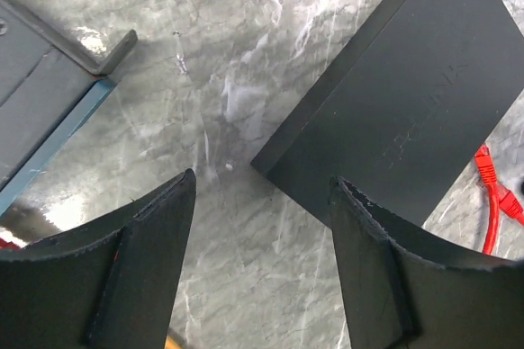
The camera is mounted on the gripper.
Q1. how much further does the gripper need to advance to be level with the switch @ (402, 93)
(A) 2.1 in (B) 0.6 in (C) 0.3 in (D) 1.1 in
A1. (A) 2.1 in

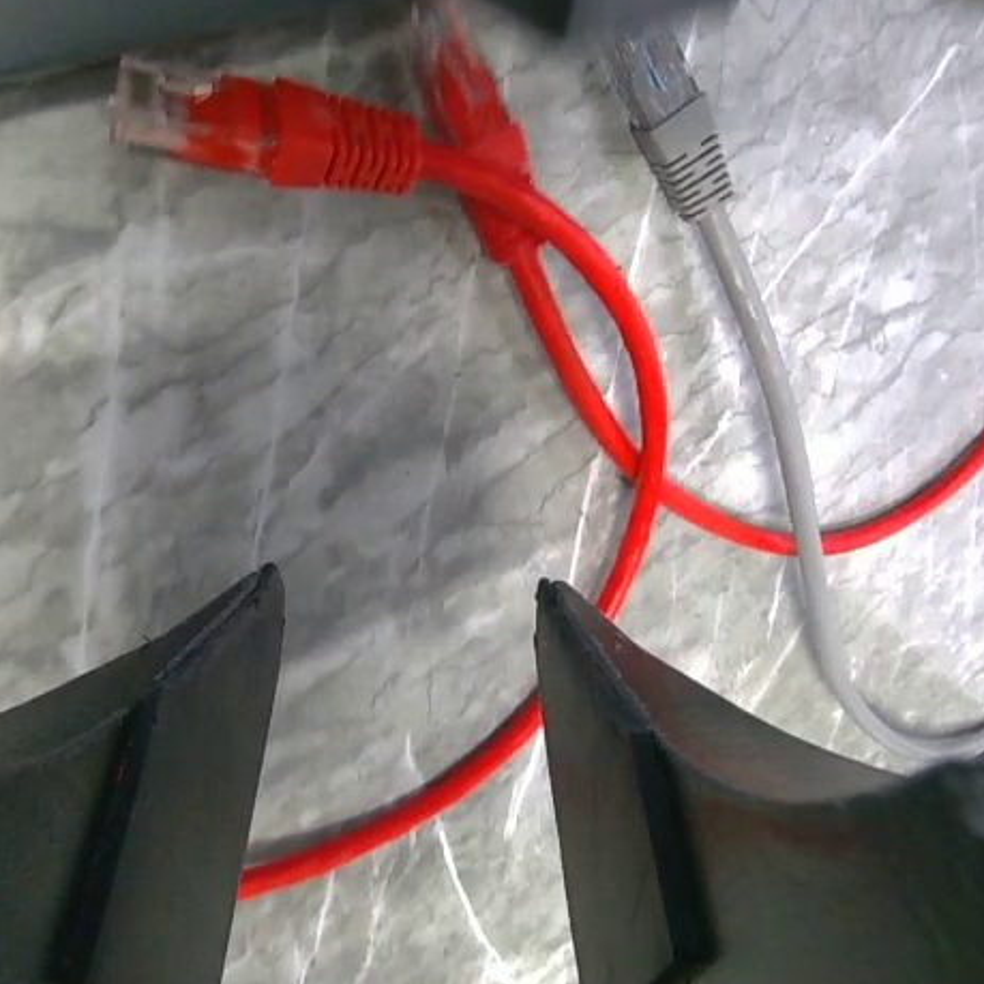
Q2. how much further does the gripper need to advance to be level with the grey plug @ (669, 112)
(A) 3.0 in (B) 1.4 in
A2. (A) 3.0 in

